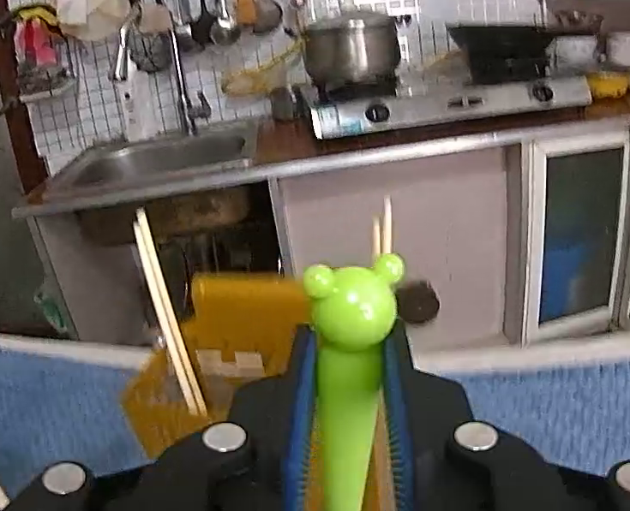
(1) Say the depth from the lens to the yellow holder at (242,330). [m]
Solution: That's 0.341 metres.
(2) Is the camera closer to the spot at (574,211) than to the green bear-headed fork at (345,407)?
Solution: No
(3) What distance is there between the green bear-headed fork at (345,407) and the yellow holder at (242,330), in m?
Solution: roughly 0.228 metres
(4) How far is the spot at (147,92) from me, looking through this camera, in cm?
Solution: I'd say 152.2 centimetres.
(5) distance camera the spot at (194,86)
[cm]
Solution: 150.5 centimetres, roughly.
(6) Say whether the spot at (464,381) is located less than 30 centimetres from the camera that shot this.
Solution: No
